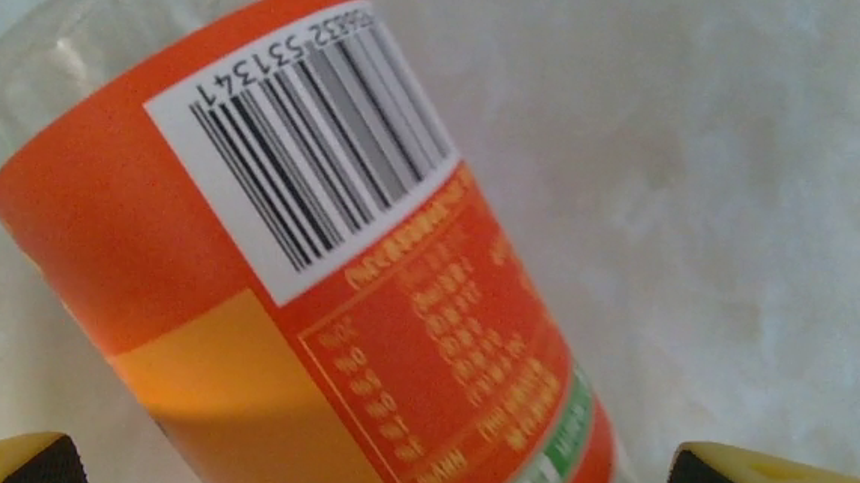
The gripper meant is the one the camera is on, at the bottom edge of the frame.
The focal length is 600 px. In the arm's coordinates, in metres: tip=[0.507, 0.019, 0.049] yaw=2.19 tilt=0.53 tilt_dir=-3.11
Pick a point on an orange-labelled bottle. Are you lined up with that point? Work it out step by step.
Orange-labelled bottle: pixel (347, 336)
Going straight down, the gripper lands at: (373, 467)
Gap right in the picture ≈ -0.012 m
Gap up in the picture ≈ 0.026 m
Picture right, in the arm's axes = (cos(yaw), sin(yaw)) = (cos(2.19), sin(2.19)) = (-0.580, 0.814)
Picture up, in the arm's axes = (-sin(yaw), cos(yaw)) = (-0.814, -0.580)
Move = gap right × picture right + gap up × picture up = -0.012 × (-0.580, 0.814) + 0.026 × (-0.814, -0.580) = (-0.014, -0.025) m
New position = tip + move = (0.507, 0.019) + (-0.014, -0.025) = (0.493, -0.006) m
Length of the move = √((-0.014)² + (-0.025)²) = 0.029 m
Lined up (within 0.02 m)? 0.029 ≥ 0.02, so no
